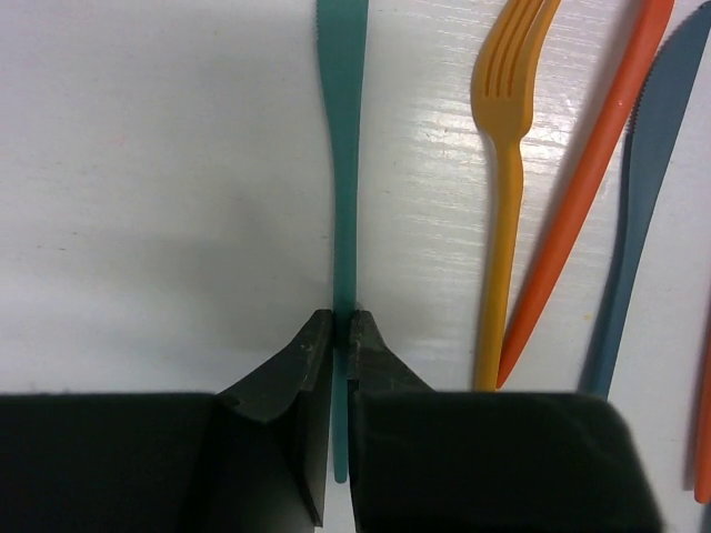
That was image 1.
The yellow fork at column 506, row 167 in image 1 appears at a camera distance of 13.0 centimeters.
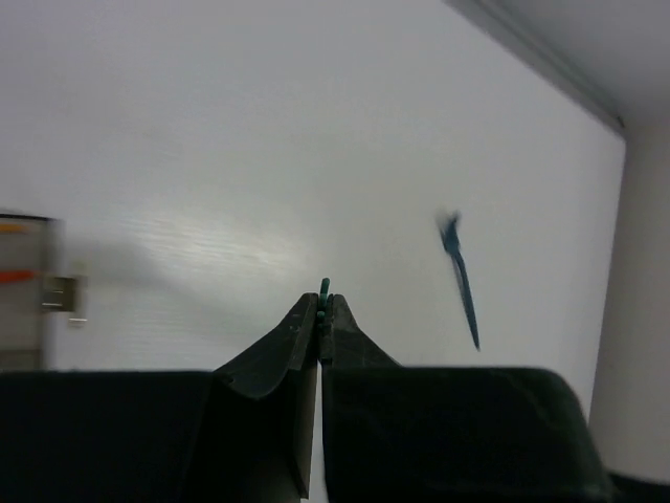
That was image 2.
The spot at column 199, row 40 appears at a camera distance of 27.9 centimeters.
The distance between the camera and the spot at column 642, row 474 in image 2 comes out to 66.9 centimeters.
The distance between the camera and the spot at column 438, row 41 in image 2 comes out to 42.3 centimeters.
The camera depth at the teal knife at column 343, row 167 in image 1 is 13.4 centimeters.
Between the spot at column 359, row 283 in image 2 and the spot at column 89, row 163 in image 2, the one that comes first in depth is the spot at column 89, row 163 in image 2.
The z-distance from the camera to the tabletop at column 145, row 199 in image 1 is 14.3 centimeters.
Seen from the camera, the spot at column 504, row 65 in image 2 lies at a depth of 49.6 centimeters.
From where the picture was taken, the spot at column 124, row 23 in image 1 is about 12.5 centimeters away.
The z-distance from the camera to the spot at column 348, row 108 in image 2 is 35.7 centimeters.
